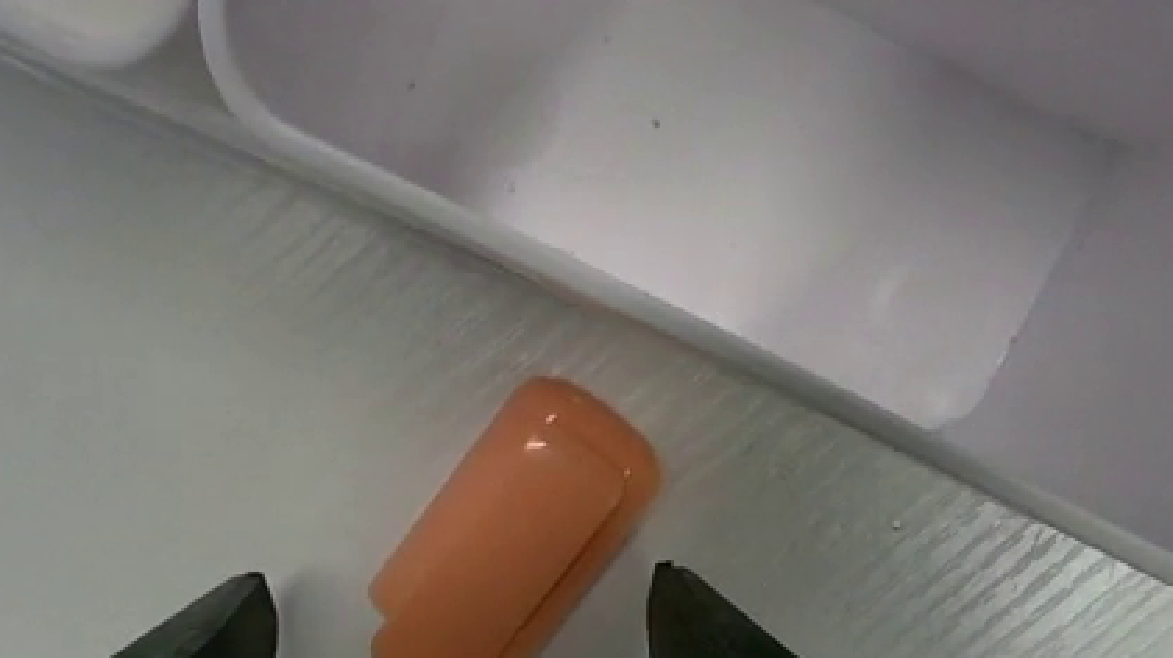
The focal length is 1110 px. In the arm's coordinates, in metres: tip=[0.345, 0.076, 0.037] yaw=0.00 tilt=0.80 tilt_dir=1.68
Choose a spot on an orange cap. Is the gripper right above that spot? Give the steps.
Orange cap: at (558, 480)
Going straight down, the gripper lands at: (460, 602)
Offset right in the image ≈ 0.013 m
Offset up in the image ≈ 0.016 m
Image right, in the arm's axes = (cos(yaw), sin(yaw)) = (cos(0.00), sin(0.00)) = (1.000, 0.000)
Image up, in the arm's axes = (-sin(yaw), cos(yaw)) = (0.000, 1.000)
Move = offset right · image right + offset up · image up = 0.013 · (1.000, 0.000) + 0.016 · (0.000, 1.000) = (0.013, 0.016) m
New position = tip + move = (0.345, 0.076) + (0.013, 0.016) = (0.358, 0.092) m
Distance to move = √(0.013² + 0.016²) = 0.021 m
Lined up (within 0.02 m)? 0.021 ≥ 0.02, so no
